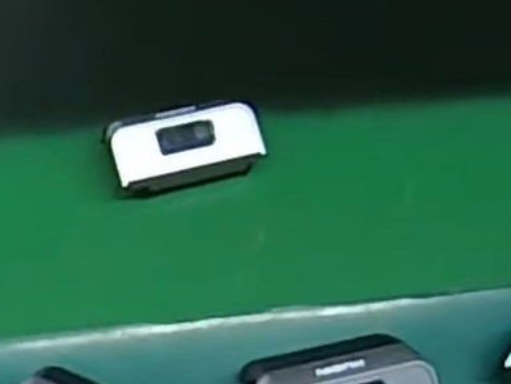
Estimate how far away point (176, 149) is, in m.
0.47
